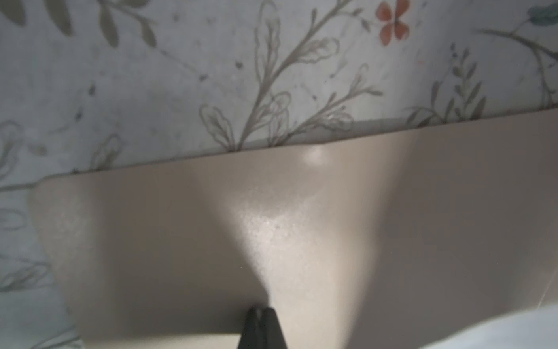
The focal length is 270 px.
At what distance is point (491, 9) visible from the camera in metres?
0.087

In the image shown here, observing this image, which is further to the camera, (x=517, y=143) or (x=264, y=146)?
(x=517, y=143)

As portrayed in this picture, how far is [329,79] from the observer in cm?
7.5

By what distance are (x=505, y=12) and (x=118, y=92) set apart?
0.117m

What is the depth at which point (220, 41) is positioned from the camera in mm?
62

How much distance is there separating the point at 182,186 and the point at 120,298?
37mm

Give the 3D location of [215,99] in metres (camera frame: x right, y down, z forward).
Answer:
(-0.016, -0.018, 0.066)

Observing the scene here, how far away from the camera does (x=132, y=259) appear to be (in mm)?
72

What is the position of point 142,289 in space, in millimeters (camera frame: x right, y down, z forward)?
(-40, 32, 76)

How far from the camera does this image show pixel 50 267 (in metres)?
0.065

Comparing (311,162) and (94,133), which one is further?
(311,162)

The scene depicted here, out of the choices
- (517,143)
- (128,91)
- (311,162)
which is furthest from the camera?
(517,143)

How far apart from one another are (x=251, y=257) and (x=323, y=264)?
0.028m

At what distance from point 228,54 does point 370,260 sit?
86 mm

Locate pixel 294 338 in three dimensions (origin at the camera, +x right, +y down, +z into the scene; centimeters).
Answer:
(0.6, 6.1, 10.7)

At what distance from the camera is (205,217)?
2.96 inches

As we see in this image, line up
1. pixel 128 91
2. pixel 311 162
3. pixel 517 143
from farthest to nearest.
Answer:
1. pixel 517 143
2. pixel 311 162
3. pixel 128 91

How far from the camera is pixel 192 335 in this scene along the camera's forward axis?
0.287 feet

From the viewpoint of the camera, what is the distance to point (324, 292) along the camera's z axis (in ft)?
0.339

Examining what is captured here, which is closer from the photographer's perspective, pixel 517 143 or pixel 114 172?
pixel 114 172

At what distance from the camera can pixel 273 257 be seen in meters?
0.088

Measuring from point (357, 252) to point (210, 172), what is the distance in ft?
0.205
